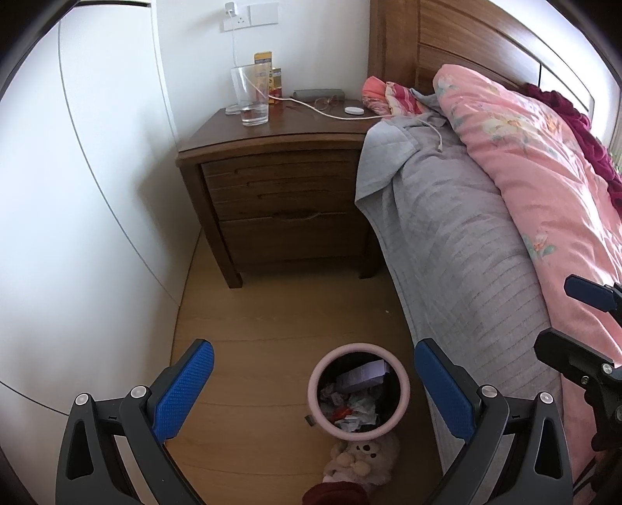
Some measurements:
Q: With the point at (339,121) as zero, what's the depth of the point at (180,337)? Reply in plain English.
A: Relative to the point at (339,121), the point at (180,337) is further back by 19.8 centimeters.
Q: Is the point at (426,237) out past 63 centimeters from the camera?
A: No
Q: Depth reading at the point at (241,201)? Reply in plain English.
A: The estimated depth of the point at (241,201) from the camera is 51.5 centimeters.
Q: Figure out whether the point at (177,218) or the point at (490,179) is nearer the camera. Reply in plain English.
A: Looking at the point at (490,179) and the point at (177,218), the camera sits closer to the point at (490,179).
Q: what is distance of the point at (301,450) to the camera
Reply in plain English.
A: Measured from the camera, the point at (301,450) is 47.1 centimeters away.
Q: Can you measure the point at (180,337) to the point at (177,218)? Reply in plain English.
A: The distance separating the point at (180,337) and the point at (177,218) is roughly 41.7 centimeters.
